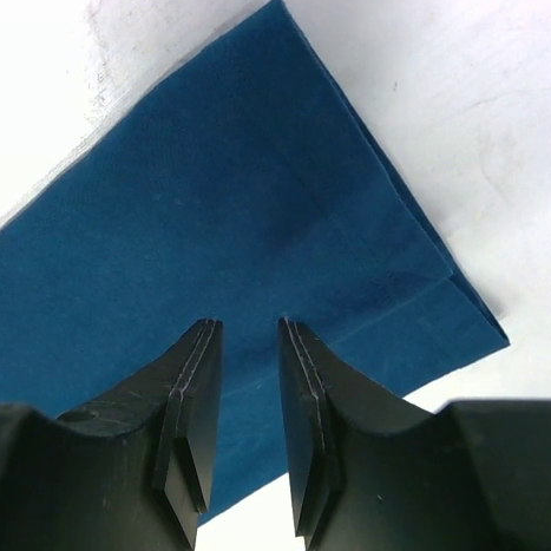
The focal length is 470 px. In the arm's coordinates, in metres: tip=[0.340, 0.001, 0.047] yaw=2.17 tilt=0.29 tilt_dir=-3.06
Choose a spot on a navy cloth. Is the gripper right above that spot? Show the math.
Navy cloth: at (242, 202)
Where the gripper would land: (227, 254)
Gap right in the image ~ 0.006 m
Gap up in the image ~ 0.023 m
Image right, in the arm's axes = (cos(yaw), sin(yaw)) = (cos(2.17), sin(2.17)) = (-0.564, 0.826)
Image up, in the arm's axes = (-sin(yaw), cos(yaw)) = (-0.826, -0.564)
Move = gap right * image right + gap up * image up = 0.006 * (-0.564, 0.826) + 0.023 * (-0.826, -0.564) = (-0.022, -0.008) m
Target = tip + move = (0.340, 0.001) + (-0.022, -0.008) = (0.318, -0.007) m
Distance to move = sqrt((-0.022)**2 + (-0.008)**2) = 0.023 m
Lined up (within 0.02 m)? 0.023 >= 0.02, so no
